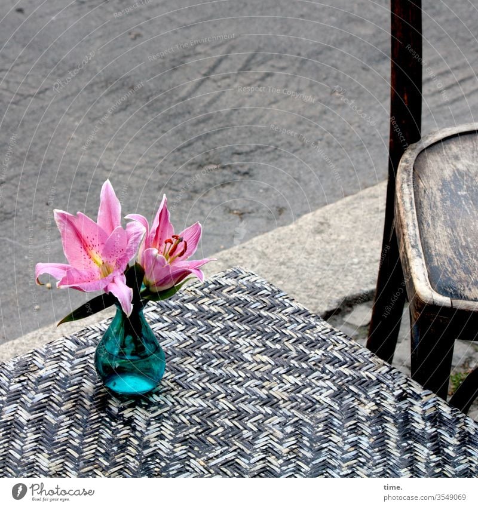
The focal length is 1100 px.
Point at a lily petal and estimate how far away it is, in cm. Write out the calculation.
Pixel: (80, 239)
Opposite edges: (60, 209), (94, 267)
Span in the image = √((94 - 60)² + (267 - 209)²) = 67 px
True span ≈ 8.8 cm
Distance = focal length × true span / span in the image = 1100 × 8.8 / 67 = 144.5 cm
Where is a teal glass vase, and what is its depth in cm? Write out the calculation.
Pixel: (130, 355)
Opposite edges: (131, 395), (134, 304)
Span in the image = √((134 - 131)² + (395 - 304)²) = 91 px
True span ≈ 12.6 cm
Distance = focal length × true span / span in the image = 1100 × 12.6 / 91 = 152.3 cm
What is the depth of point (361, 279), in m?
2.345
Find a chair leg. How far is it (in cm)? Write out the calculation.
Pixel: (387, 302)
Opposite edges: (382, 358), (394, 230)
Span in the image = √((394 - 382)² + (358 - 230)²) = 129 px
True span ≈ 23.2 cm
Distance = focal length × true span / span in the image = 1100 × 23.2 / 129 = 197.8 cm
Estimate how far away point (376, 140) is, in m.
2.949
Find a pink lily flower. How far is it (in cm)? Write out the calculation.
Pixel: (96, 250)
Opposite edges: (90, 291), (108, 180)
Span in the image = √((108 - 90)² + (291 - 180)²) = 112 px
True span ≈ 14.8 cm
Distance = focal length × true span / span in the image = 1100 × 14.8 / 112 = 145.4 cm
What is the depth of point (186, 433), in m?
1.536
